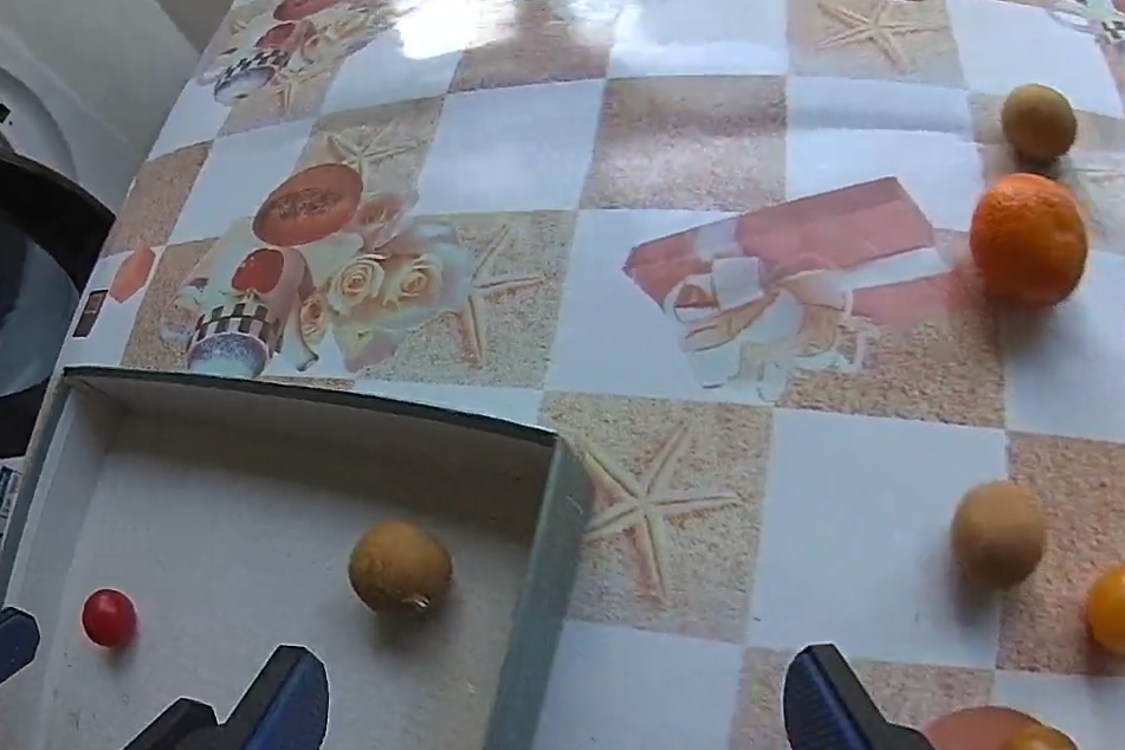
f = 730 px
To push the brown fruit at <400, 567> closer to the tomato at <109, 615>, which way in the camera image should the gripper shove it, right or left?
left
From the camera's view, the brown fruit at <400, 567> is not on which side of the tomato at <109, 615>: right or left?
left
